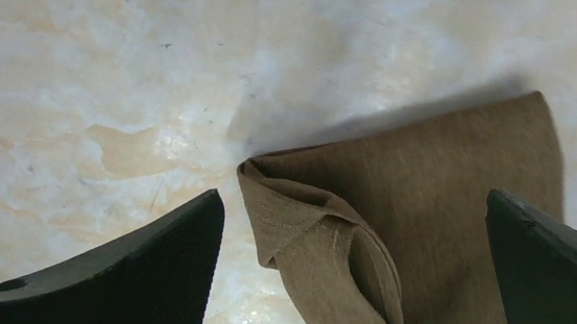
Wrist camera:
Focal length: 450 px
The cloth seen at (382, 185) is on the left or the right of the end effector? Answer in JSON.
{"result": "right"}

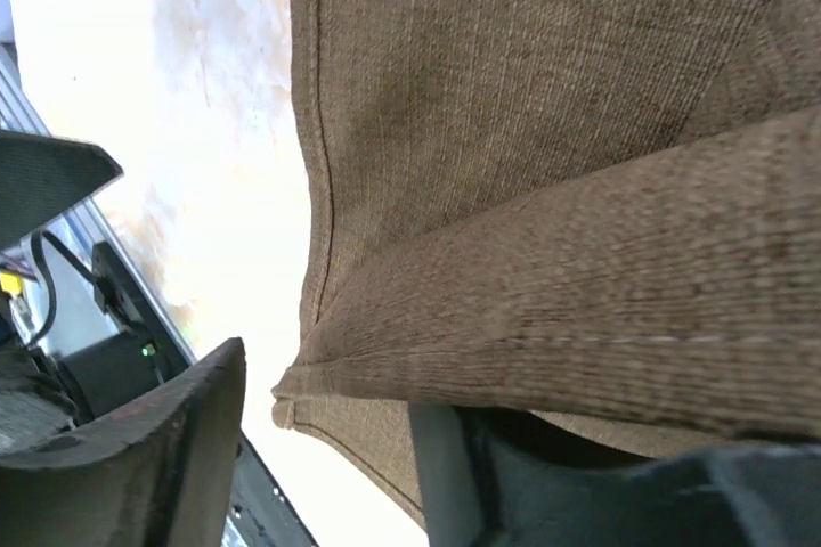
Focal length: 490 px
The cloth seen at (561, 147) is on the left or the right of the end effector? Answer in JSON.
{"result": "right"}

